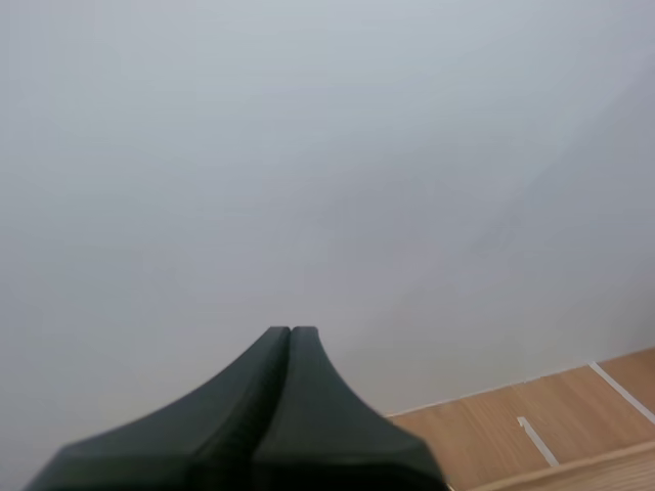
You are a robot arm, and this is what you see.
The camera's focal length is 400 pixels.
distance from the surface at (x=225, y=349) to the surface at (x=291, y=299) is roughly 10.9 centimeters
The image puts the surface at (x=434, y=433) at a depth of 57.5 centimeters.
The z-distance from the camera to the surface at (x=115, y=264) is 43.2 centimeters.
